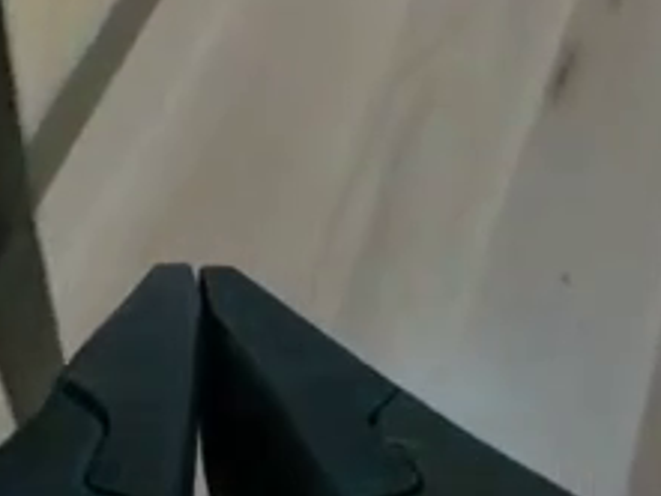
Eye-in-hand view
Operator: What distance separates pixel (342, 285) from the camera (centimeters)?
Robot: Somewhere near 25.6 centimeters.
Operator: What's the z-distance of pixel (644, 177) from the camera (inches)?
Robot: It's 11.2 inches away.
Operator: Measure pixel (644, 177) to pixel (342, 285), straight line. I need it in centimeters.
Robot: approx 9.1 centimeters
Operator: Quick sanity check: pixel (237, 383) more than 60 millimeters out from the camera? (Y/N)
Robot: Y
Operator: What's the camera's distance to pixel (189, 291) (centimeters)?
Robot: Estimated at 9.7 centimeters.
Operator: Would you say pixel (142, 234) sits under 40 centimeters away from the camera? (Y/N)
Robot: Y
